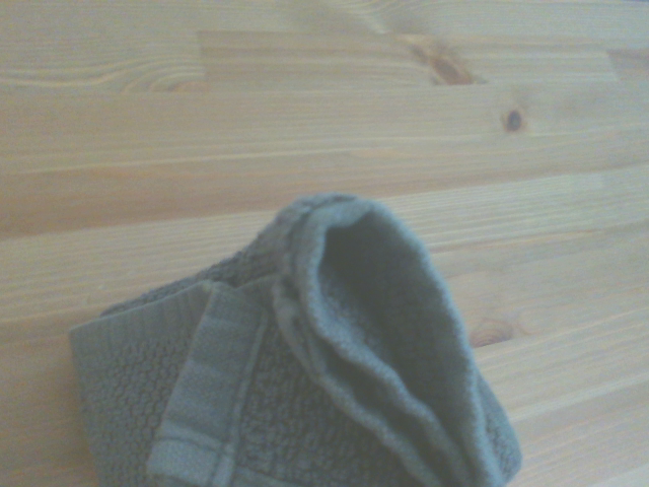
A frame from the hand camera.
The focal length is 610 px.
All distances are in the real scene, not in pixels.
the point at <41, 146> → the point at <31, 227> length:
4.7 cm
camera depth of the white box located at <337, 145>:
can't see any white box
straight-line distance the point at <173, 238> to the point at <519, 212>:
23.6 cm
